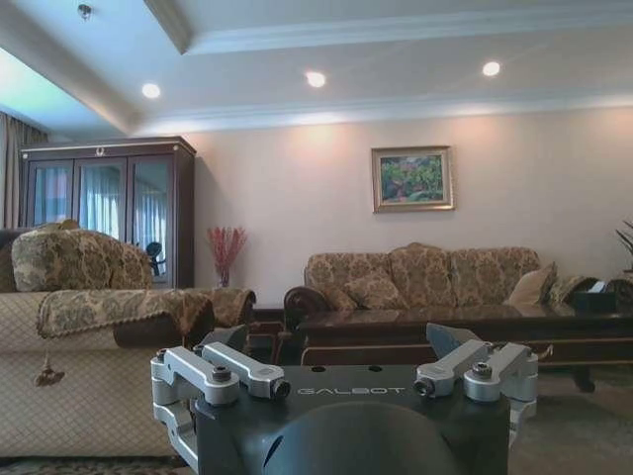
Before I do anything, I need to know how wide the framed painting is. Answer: 0.8 m
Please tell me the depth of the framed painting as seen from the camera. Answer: 3.8 m
